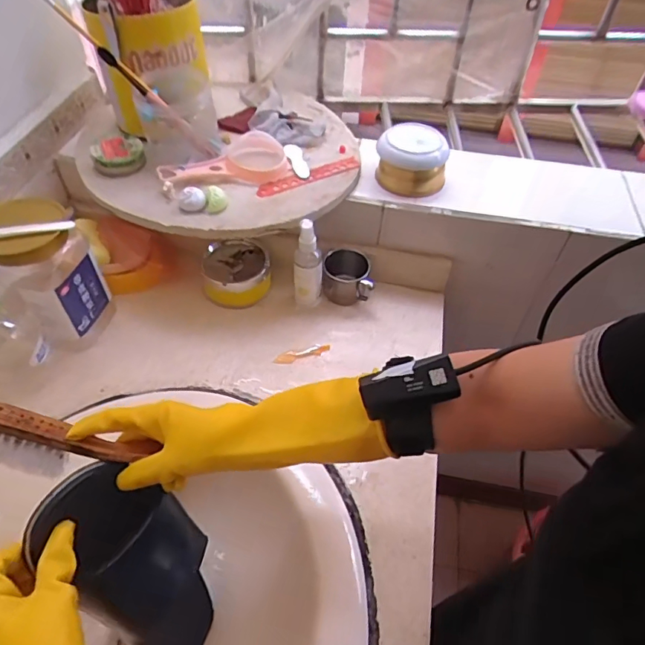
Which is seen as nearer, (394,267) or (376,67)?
(394,267)

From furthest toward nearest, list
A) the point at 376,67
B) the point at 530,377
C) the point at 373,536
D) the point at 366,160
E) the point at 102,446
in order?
the point at 376,67 → the point at 366,160 → the point at 373,536 → the point at 102,446 → the point at 530,377

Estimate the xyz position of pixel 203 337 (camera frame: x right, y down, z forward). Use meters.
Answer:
(-0.166, 0.021, 0.674)

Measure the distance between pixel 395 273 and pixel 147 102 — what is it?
409 mm

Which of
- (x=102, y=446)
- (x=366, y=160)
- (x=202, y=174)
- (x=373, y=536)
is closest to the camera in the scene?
(x=102, y=446)

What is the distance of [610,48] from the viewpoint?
885 millimetres

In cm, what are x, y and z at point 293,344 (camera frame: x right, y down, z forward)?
(-4.1, 3.0, 66.8)

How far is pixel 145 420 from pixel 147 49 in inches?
20.01

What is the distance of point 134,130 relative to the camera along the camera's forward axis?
2.259 feet

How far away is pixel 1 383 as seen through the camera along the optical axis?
0.574 metres

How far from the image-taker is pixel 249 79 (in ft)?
2.878

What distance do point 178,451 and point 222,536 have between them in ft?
0.844

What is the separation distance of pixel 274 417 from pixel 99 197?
41.7 cm

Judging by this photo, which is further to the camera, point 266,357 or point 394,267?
point 394,267

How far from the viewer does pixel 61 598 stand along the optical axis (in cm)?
32.1

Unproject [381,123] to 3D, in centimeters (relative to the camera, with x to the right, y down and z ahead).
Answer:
(11.6, -39.1, 94.5)

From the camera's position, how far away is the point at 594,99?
954mm

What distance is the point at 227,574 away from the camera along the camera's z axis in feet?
1.870

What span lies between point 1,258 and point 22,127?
236 mm

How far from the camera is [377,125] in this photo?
0.937 metres

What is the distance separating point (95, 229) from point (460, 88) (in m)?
0.692

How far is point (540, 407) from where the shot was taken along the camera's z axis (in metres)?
0.344

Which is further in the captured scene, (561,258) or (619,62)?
(619,62)
